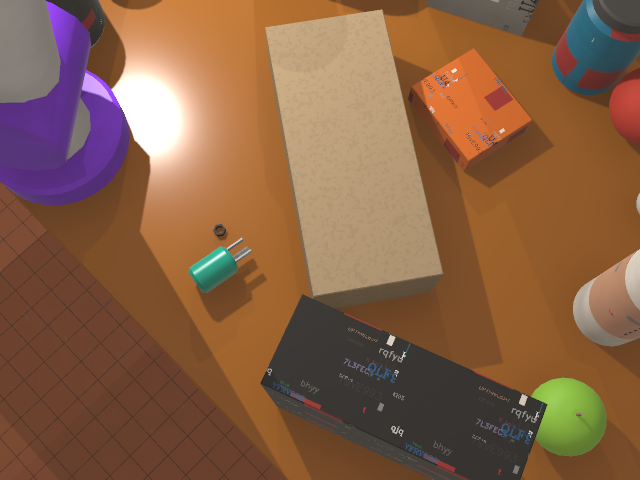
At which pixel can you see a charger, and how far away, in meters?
(217, 267), 0.631 meters

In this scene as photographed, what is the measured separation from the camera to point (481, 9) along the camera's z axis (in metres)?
0.714

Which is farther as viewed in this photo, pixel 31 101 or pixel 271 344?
pixel 271 344

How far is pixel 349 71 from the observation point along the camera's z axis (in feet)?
2.117

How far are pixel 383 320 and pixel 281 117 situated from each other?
0.195m

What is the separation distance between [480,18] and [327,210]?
269 mm

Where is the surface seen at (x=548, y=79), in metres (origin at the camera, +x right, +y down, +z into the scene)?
(0.218, -0.153, 0.719)

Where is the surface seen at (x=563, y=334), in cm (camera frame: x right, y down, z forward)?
(21.1, 8.2, 65.0)

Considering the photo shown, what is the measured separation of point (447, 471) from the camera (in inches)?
16.96

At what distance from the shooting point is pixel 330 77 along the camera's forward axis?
64.4 cm

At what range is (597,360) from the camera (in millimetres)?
644

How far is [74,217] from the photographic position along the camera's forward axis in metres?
0.677

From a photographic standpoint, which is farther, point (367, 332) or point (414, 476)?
point (414, 476)

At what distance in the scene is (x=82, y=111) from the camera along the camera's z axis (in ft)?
2.108

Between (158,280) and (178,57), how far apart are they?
0.220m

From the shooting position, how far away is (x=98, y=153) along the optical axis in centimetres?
65.7

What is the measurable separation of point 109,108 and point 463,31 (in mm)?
344

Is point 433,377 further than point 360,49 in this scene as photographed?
No
